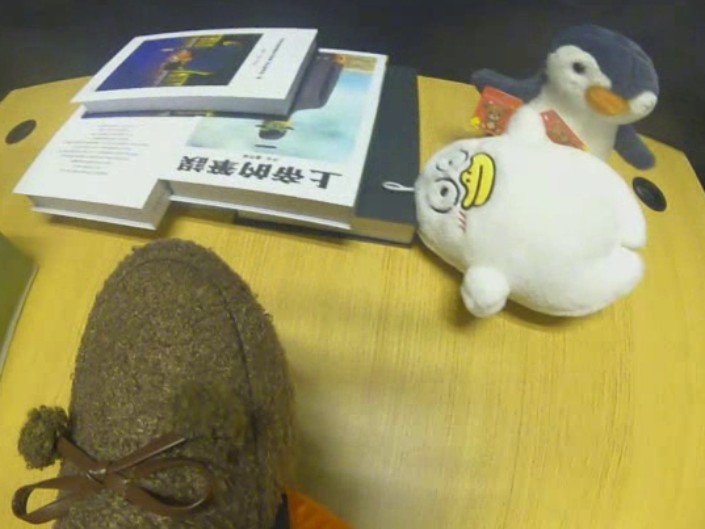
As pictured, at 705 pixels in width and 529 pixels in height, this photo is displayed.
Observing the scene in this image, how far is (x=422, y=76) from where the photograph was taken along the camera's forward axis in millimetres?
540

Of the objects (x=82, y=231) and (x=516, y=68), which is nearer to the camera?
(x=82, y=231)

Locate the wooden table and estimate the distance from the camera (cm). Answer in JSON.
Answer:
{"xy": [531, 443], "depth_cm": 29.7}

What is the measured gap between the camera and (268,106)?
357 millimetres

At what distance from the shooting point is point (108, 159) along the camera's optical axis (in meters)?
0.342

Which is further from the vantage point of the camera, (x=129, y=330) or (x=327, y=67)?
(x=327, y=67)

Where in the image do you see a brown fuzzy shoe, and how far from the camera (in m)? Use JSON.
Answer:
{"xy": [176, 389], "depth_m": 0.104}

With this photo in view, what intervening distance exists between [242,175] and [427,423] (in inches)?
10.35

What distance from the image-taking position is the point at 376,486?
10.86 inches

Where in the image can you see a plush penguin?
[596,88]

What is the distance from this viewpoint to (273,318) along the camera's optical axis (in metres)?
0.344

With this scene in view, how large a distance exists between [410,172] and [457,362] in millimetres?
191

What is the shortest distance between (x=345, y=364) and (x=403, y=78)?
372 millimetres

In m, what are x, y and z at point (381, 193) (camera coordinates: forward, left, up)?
(0.366, -0.026, 0.070)

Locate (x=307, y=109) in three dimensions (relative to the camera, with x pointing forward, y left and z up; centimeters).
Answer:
(37.5, 3.4, 16.5)

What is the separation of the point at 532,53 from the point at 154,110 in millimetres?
478

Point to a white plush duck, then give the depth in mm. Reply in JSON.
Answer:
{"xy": [537, 218], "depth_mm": 286}

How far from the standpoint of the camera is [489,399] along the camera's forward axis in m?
0.315

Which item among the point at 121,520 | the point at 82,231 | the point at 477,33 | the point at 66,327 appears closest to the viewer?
the point at 121,520

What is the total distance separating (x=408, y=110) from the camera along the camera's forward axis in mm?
427

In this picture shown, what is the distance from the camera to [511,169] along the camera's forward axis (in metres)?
0.295
